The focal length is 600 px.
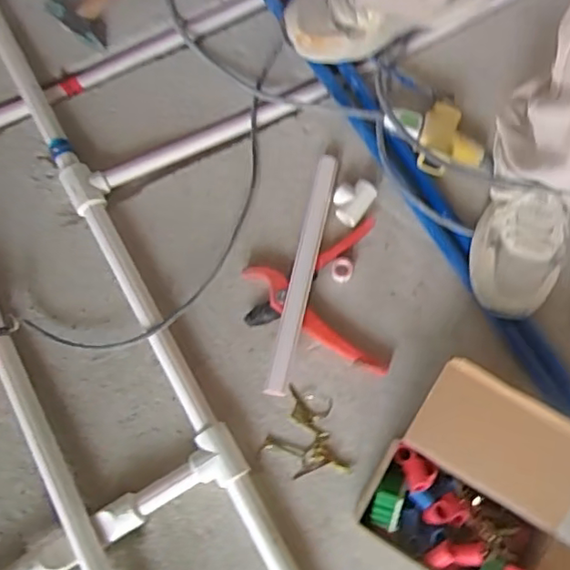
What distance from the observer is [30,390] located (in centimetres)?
73.1

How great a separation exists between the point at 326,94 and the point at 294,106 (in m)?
0.051

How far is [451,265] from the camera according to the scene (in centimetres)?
74.2

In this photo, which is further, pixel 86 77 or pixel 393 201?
pixel 86 77

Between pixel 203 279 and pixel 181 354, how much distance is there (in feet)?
0.321

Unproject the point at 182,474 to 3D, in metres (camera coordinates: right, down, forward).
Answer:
(-0.110, 0.210, 0.687)

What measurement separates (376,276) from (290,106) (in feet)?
0.851

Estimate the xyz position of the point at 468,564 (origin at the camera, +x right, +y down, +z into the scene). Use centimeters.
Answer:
(18.6, 28.2, 59.0)

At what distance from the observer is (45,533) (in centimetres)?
71.2

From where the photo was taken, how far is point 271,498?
27.08 inches

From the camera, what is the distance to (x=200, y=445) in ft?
2.238

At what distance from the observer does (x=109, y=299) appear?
0.784 metres

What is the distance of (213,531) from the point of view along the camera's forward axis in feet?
2.268

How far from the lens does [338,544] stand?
0.671 metres

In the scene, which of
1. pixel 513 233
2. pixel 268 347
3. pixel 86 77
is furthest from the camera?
pixel 86 77

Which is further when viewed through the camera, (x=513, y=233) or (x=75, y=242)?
(x=75, y=242)

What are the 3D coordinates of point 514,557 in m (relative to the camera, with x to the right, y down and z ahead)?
(0.235, 0.280, 0.593)

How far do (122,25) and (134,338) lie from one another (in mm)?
445

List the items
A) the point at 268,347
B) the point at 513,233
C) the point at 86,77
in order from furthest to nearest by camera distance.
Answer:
the point at 86,77 → the point at 268,347 → the point at 513,233

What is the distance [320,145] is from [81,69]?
13.65 inches

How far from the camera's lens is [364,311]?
746mm

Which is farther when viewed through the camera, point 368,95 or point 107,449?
point 368,95

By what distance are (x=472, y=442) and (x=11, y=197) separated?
2.126 feet
